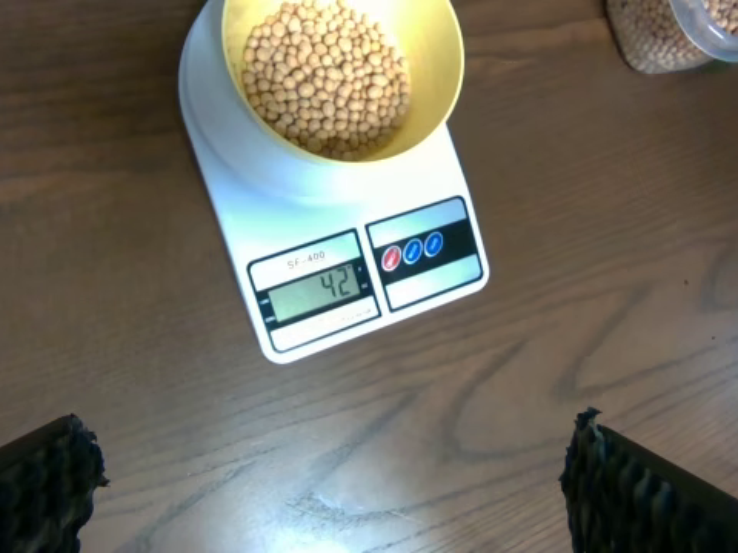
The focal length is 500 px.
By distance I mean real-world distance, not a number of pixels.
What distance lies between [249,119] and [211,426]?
173 mm

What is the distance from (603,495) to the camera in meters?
0.090

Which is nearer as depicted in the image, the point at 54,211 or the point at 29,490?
the point at 29,490

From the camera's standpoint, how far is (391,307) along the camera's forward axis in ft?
0.996

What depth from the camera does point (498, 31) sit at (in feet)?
1.175

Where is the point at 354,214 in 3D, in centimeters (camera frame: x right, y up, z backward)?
(-0.9, 3.6, -29.3)

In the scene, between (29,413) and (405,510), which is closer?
(29,413)

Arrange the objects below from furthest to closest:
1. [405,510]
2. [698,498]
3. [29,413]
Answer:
[405,510], [29,413], [698,498]

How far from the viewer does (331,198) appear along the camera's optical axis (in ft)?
0.888

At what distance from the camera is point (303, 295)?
11.26 inches

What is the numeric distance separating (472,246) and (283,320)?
0.417ft

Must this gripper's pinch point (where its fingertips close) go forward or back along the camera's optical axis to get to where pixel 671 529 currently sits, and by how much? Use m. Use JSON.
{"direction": "back", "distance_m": 0.021}

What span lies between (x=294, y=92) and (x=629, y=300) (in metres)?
0.279

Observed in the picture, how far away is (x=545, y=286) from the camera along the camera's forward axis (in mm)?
354

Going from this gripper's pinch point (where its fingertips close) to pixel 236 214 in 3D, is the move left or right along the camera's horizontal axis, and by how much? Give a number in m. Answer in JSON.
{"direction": "left", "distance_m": 0.067}

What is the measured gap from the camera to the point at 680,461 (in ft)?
1.233

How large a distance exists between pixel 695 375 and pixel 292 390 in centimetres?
30.1

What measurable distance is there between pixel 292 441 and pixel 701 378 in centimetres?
30.8

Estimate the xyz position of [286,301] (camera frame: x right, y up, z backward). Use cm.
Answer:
(-4.7, -1.4, -28.3)

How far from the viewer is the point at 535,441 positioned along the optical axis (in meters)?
0.343

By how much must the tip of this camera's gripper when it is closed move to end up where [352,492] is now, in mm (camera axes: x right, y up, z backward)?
(-3, -98, -210)

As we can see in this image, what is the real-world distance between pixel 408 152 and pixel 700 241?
11.16 inches

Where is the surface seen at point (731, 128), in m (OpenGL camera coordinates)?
(0.288, 0.118, -0.414)

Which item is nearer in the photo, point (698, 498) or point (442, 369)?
point (698, 498)

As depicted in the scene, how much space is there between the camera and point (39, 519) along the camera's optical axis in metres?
0.078

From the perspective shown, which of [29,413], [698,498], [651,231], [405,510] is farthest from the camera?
[651,231]

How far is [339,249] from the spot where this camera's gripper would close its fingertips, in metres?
0.202
